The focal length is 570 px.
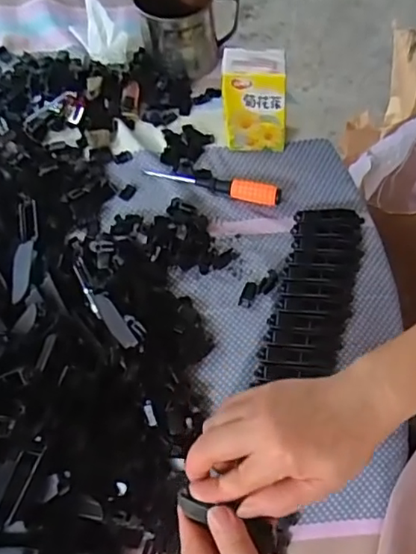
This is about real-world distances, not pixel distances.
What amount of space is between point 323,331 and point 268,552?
24.9 centimetres

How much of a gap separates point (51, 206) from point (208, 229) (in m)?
0.172

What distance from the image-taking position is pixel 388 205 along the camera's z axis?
1.264 metres

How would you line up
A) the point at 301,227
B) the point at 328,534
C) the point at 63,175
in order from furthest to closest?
the point at 63,175, the point at 301,227, the point at 328,534

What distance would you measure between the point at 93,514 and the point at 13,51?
1.936 feet

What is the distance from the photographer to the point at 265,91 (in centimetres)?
61.0

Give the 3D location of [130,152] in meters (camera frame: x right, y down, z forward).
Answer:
(-0.085, -0.141, 0.695)

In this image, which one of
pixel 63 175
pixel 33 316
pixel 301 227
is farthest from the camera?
pixel 63 175

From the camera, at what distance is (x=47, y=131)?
0.714 metres

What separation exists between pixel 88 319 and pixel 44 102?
30.9cm

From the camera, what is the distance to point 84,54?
2.512 feet

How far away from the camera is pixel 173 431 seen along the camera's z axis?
0.522 meters

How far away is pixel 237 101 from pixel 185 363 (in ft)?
0.937

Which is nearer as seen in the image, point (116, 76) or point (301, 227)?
point (301, 227)

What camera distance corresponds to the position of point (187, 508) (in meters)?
0.361

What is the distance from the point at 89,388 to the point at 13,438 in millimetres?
74

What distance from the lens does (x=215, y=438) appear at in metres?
0.349

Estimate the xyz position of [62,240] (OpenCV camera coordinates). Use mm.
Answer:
(-149, -35, 634)

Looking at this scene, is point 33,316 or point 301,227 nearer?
point 33,316

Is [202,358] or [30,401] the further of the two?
[202,358]

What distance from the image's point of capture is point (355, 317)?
0.575m

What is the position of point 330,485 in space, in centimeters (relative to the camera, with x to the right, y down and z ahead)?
(7.4, 12.7, 32.9)

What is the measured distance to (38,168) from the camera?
2.242ft
